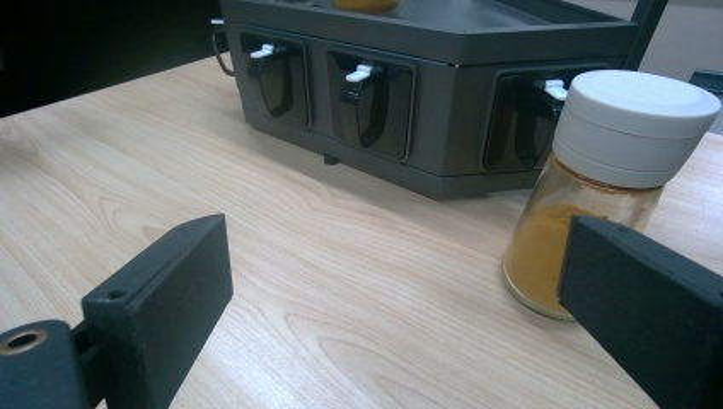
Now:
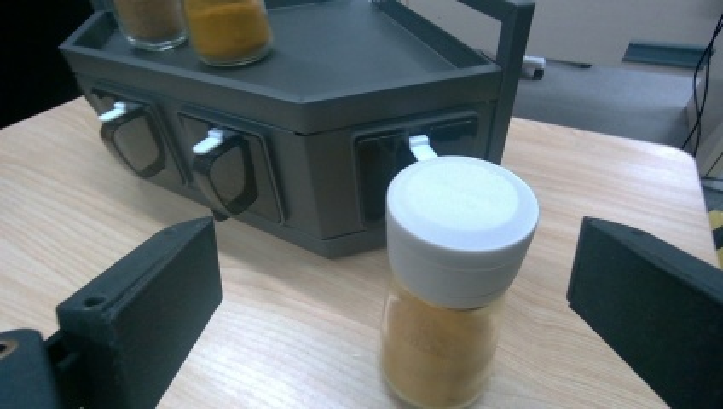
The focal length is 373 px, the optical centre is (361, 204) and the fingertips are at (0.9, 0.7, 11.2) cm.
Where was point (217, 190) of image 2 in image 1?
[358, 119]
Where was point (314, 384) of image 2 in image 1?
[441, 291]
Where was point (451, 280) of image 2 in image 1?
[626, 146]
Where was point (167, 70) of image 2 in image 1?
[326, 11]
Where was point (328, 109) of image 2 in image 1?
[482, 44]
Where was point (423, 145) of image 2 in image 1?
[558, 88]
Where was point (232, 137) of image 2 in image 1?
[377, 72]
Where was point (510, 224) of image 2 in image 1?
[695, 104]
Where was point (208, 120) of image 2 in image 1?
[358, 55]
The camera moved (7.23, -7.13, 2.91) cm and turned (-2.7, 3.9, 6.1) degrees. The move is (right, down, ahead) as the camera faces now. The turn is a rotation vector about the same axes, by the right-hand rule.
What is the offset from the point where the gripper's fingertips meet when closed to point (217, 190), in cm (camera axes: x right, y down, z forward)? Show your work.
Match in image 1: (358, 119)
Lens distortion: small
Without the rotation = (358, 119) rotated by (2.7, -3.9, -6.1) degrees = (322, 102)
Parallax in x = 322 - 217 = 105 px
Pixels from centre = 322 - 361 = -39 px
Depth = (focal length * move right - pixels from centre * move ahead) / parallax = (373 * 7.23 - (-39) * 2.91) / 105 = (2696.79 - (-113.49)) / 105 = 2810.28 / 105 = 26.8 cm
Right of the camera = (x - centre x) * depth / focal length = (217 - 361) * 26.8 / 373 = -10.3 cm
Down from the camera = (y - centre y) * depth / focal length = (190 - 204) * 26.8 / 373 = -1.0 cm
From the fingertips = (right, down, depth) - fingertips = (-10.3, -1.0, 26.8) - (0.9, 0.7, 11.2) = (-11.2, -1.7, 15.6) cm
Would closing now pinch that exact spot? no
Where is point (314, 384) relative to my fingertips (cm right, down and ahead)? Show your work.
Match in image 1: (441, 291)
Lens distortion: small
Without the rotation = (441, 291) rotated by (2.7, -3.9, -6.1) degrees = (422, 264)
Parallax in y = 264 - 384 = -120 px
Pixels from centre = 264 - 204 = 60 px
Depth = (focal length * move down - pixels from centre * move ahead) / parallax = (373 * (-7.13) - 60 * 2.91) / (-120) = (-2659.49 - 174.6) / (-120) = -2834.09 / (-120) = 23.6 cm
Right of the camera = (x - centre x) * depth / focal length = (314 - 361) * 23.6 / 373 = -3.0 cm
Down from the camera = (y - centre y) * depth / focal length = (384 - 204) * 23.6 / 373 = 11.4 cm
From the fingertips = (right, down, depth) - fingertips = (-3.0, 11.4, 23.6) - (0.9, 0.7, 11.2) = (-3.9, 10.7, 12.4) cm
Would closing now pinch that exact spot? no
